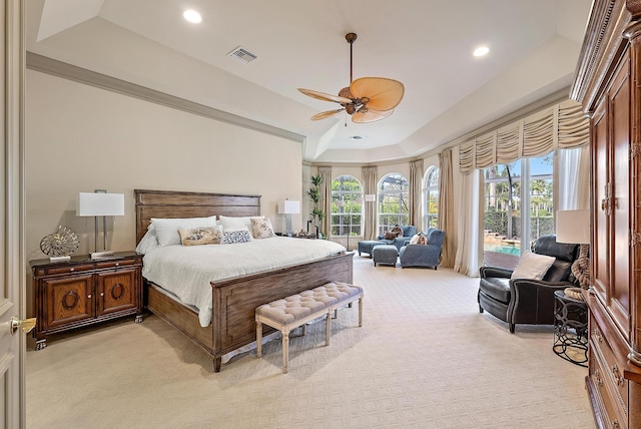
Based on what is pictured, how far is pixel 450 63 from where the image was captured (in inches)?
146

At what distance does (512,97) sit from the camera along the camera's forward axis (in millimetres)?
4109

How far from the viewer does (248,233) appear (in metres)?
4.33

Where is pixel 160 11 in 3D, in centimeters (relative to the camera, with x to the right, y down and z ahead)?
(-161, -204, 288)

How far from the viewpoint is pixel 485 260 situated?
5945 millimetres

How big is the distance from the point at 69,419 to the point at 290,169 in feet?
16.9

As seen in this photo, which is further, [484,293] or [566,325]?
[484,293]

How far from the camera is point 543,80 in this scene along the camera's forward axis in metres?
3.59

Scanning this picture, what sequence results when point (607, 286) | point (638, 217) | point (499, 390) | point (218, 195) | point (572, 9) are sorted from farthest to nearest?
point (218, 195), point (572, 9), point (499, 390), point (607, 286), point (638, 217)

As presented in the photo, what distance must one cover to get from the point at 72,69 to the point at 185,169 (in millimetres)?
1732

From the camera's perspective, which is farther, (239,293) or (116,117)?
(116,117)

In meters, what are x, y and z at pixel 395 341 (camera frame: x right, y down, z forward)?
(0.77, 1.31, 2.96)

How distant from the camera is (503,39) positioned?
3.17m

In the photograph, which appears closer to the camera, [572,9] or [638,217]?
[638,217]

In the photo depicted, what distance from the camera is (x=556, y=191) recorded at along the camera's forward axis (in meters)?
4.12

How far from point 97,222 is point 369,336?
11.8ft

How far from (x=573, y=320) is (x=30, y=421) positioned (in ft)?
14.8

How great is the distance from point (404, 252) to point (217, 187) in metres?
4.24

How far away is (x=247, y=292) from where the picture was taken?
2.62 m

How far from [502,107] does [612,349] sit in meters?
4.08

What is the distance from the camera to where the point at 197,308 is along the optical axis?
2.57 m

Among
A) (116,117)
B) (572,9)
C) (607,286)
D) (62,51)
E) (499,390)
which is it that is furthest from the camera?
(116,117)

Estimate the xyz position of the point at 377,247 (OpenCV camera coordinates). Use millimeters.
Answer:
(1342, 772, 6793)
